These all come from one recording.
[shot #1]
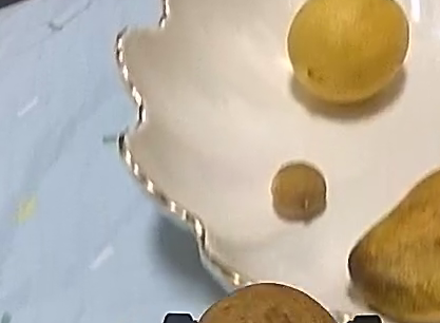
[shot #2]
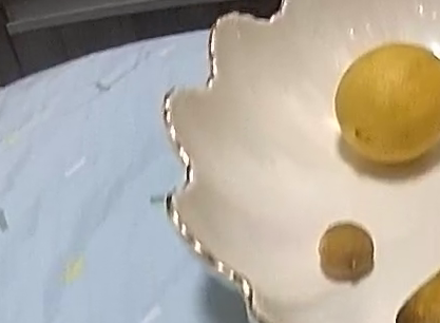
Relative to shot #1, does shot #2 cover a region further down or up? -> up
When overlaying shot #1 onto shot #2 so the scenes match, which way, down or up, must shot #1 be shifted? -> down
